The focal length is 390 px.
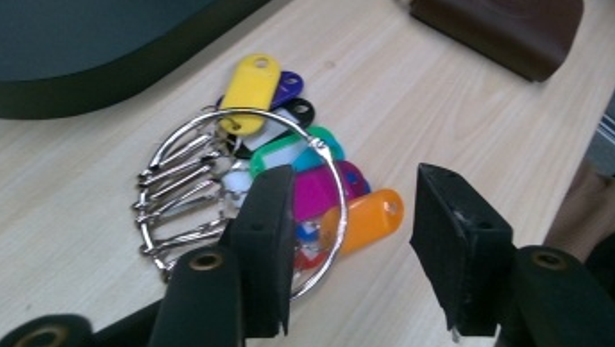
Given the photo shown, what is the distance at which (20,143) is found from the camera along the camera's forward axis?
16.5 cm

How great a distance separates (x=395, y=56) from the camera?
22.9 cm

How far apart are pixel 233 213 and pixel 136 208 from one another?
0.040 meters

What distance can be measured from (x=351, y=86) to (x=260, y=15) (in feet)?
0.213

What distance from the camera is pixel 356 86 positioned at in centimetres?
21.4

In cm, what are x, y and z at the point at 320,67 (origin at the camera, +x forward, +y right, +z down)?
(21.4, 0.8, -5.9)

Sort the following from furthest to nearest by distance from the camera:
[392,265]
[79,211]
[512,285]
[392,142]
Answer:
[392,142] > [392,265] > [79,211] > [512,285]

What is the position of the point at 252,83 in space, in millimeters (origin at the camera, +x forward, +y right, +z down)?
(187, -26, -43)

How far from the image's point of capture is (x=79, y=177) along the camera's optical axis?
0.165 meters

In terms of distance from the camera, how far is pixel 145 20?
0.199 m

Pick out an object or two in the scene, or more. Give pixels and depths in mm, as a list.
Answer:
- orange tag (376,215): 177 mm

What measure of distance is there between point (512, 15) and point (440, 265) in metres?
0.203

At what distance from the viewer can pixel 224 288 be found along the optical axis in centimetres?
6.2

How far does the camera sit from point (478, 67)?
241 millimetres

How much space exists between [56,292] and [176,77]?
0.106m

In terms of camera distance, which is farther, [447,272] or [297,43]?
[297,43]

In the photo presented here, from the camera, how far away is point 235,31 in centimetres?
20.9

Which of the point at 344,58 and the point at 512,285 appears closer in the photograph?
the point at 512,285
